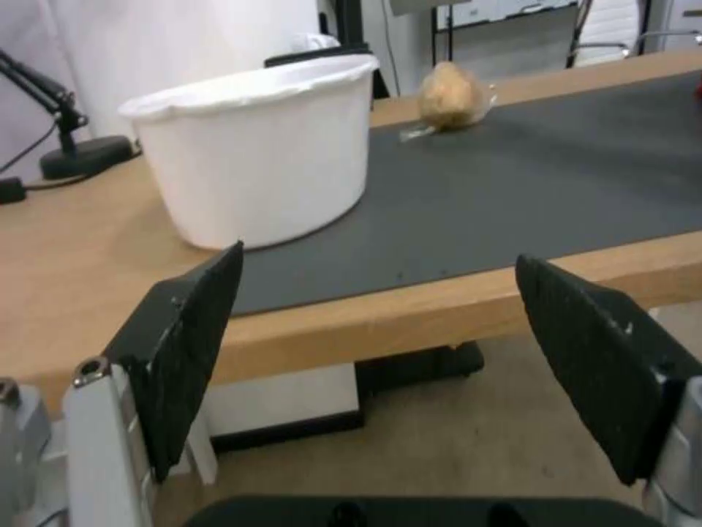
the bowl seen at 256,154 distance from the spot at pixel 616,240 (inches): 9.8
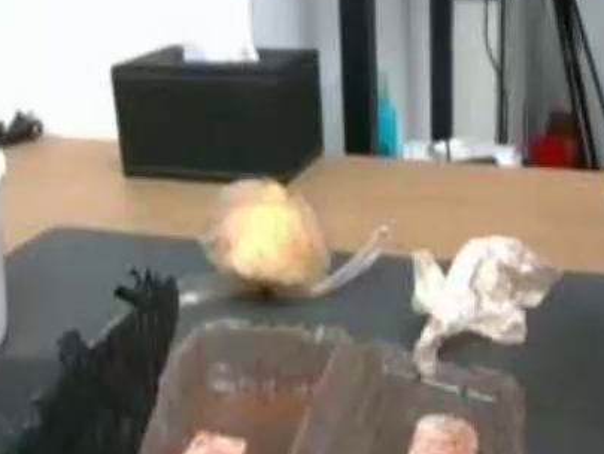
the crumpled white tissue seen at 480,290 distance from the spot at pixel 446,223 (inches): 7.8
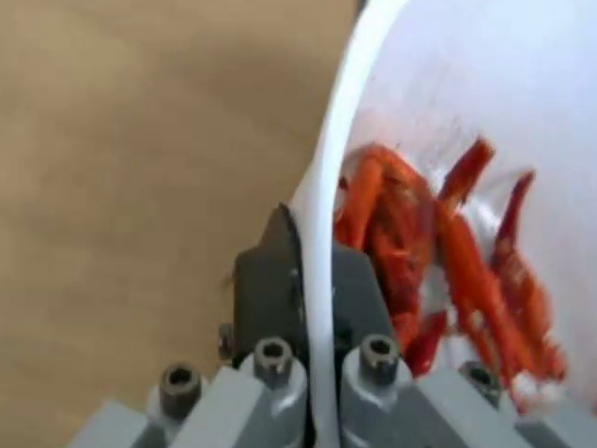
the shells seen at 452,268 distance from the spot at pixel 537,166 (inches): 2.2
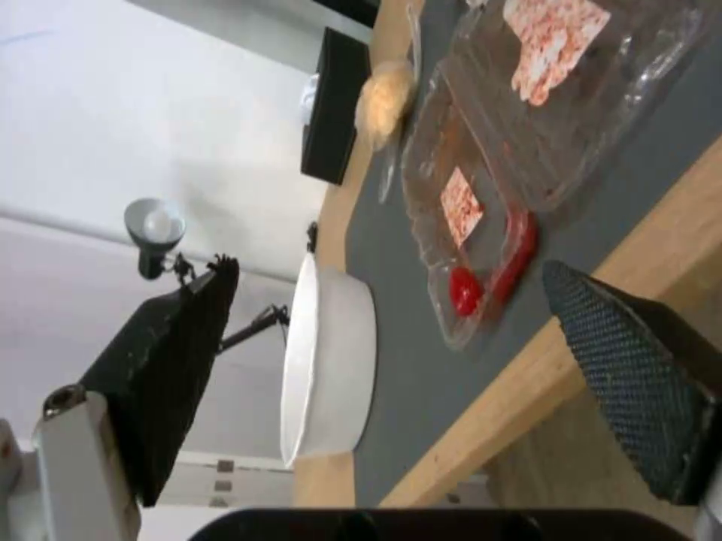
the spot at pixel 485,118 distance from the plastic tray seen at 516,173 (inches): 1.9
